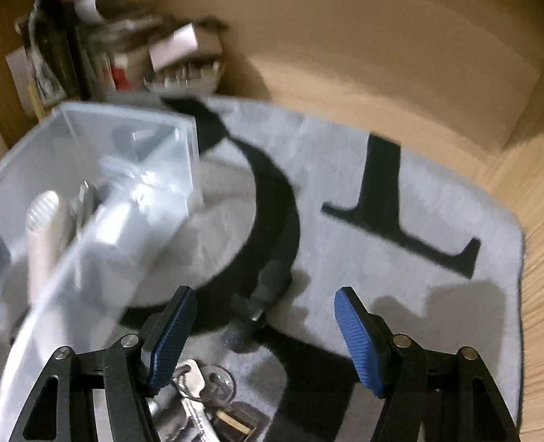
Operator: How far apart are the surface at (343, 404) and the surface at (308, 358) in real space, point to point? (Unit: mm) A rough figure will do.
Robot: 38 mm
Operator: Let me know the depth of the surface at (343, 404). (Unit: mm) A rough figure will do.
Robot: 115 mm
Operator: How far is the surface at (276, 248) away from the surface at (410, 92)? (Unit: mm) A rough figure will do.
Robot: 270 mm
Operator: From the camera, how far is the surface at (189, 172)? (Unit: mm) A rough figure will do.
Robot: 164 mm
